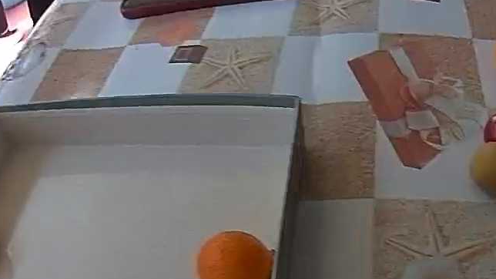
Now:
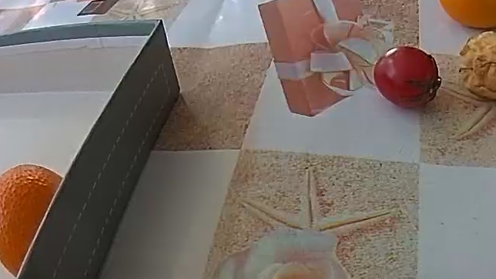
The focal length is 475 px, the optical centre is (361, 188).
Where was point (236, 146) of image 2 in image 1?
[369, 196]
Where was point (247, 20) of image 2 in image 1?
[341, 76]
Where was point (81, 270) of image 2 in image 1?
out of view
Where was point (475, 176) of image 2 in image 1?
out of view
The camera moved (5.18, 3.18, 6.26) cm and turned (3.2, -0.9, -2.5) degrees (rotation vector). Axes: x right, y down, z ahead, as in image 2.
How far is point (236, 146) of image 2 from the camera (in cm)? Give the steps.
In image 1: (369, 196)
Lens distortion: small
Corrected for the turn = (369, 196) rotated by (-3.2, 0.9, 2.5) degrees = (376, 223)
Shift in x = 376 - 236 = 140 px
Pixels from centre = 376 - 361 = 15 px
Depth = (focal length * move right - pixels from centre * move ahead) / shift = (475 * 5.18 - 15 * 6.26) / 140 = (2460.5 - 93.9) / 140 = 2366.6 / 140 = 16.9 cm
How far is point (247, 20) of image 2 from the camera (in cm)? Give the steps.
In image 1: (341, 76)
Lens distortion: too large to triangulate
Depth ≈ 22.0 cm
